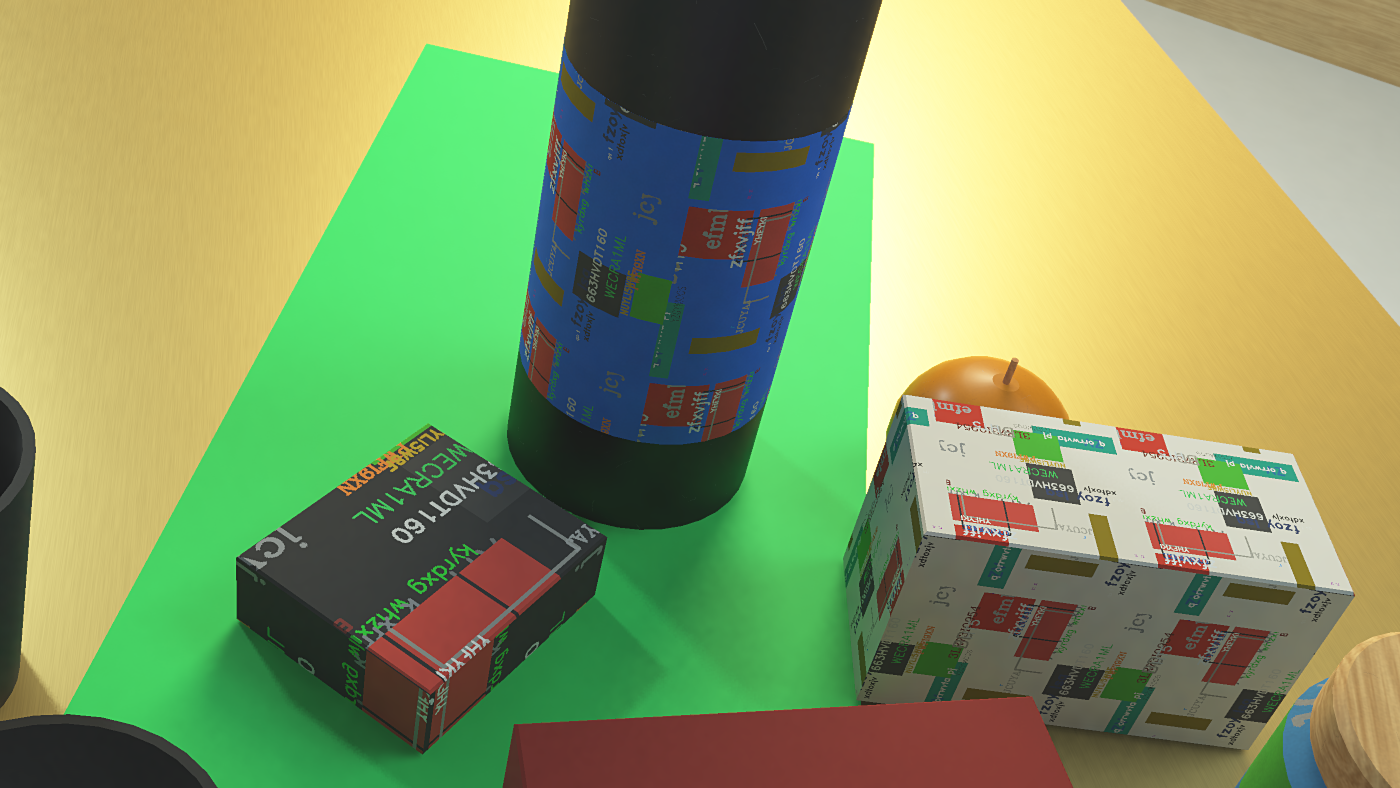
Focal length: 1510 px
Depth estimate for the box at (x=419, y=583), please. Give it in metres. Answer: That's 0.442 metres.
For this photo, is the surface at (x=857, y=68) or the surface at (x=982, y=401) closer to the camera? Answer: The surface at (x=857, y=68) is closest.
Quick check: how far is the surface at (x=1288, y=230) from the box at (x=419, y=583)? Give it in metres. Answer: Straight line: 0.518 metres.
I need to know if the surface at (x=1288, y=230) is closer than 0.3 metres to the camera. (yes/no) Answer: No
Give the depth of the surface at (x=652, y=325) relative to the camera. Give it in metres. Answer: Somewhere near 0.460 metres.
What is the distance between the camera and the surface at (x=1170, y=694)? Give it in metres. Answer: Its depth is about 0.474 metres.
